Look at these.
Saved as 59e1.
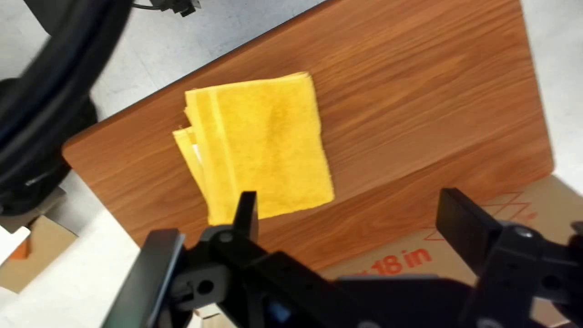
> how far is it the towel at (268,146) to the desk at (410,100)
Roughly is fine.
~188 mm
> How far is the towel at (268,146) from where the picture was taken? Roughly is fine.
~410 mm
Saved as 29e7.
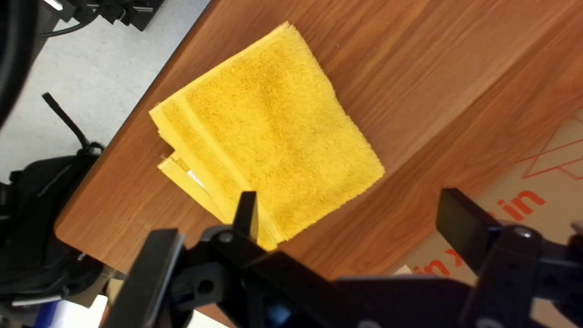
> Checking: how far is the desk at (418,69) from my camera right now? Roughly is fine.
~317 mm
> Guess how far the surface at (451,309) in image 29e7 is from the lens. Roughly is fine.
~84 mm
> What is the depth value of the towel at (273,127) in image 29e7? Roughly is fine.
~295 mm
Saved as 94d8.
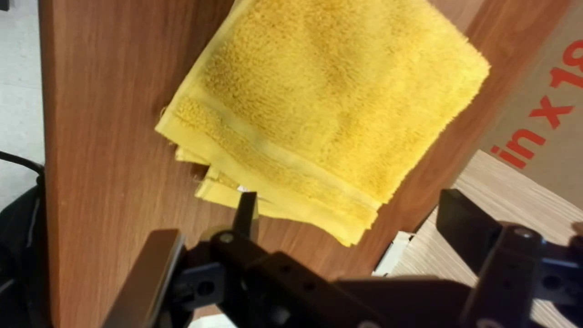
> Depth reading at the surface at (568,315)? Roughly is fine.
~110 mm
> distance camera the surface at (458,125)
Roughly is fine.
~303 mm
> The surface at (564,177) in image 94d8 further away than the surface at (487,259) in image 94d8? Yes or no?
yes
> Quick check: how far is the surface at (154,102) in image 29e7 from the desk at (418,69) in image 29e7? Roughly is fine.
~251 mm
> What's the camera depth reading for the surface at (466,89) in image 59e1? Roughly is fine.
~418 mm
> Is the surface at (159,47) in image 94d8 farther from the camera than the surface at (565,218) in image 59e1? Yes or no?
no
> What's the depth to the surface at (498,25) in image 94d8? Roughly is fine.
~249 mm
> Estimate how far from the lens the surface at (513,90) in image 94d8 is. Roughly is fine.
~302 mm
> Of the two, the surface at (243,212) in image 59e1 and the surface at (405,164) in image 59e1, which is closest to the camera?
the surface at (243,212) in image 59e1
